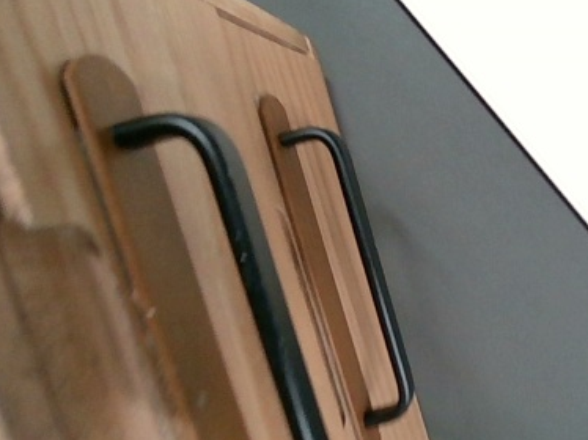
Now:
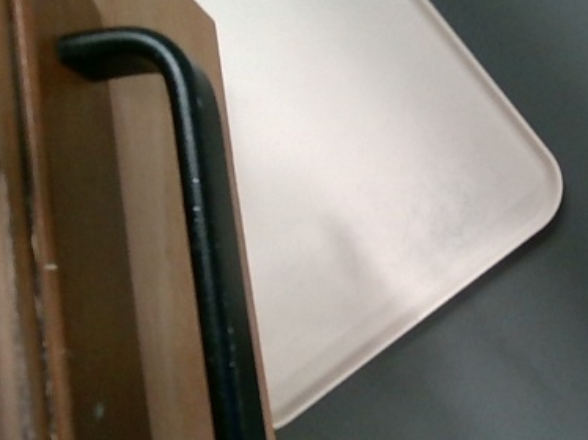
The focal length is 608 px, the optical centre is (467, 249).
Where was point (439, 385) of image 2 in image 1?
out of view
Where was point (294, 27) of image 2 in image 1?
out of view
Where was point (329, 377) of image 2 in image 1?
out of view
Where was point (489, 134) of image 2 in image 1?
out of view
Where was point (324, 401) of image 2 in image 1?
out of view
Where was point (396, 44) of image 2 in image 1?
out of view
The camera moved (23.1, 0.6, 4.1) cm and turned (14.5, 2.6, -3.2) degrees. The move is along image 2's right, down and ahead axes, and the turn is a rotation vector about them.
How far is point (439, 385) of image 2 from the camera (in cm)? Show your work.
Same point in image 1: out of view, so can't triangulate
Estimated depth ≈ 38.8 cm
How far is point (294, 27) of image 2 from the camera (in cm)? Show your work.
Same point in image 1: out of view, so can't triangulate
Estimated depth ≈ 41.7 cm
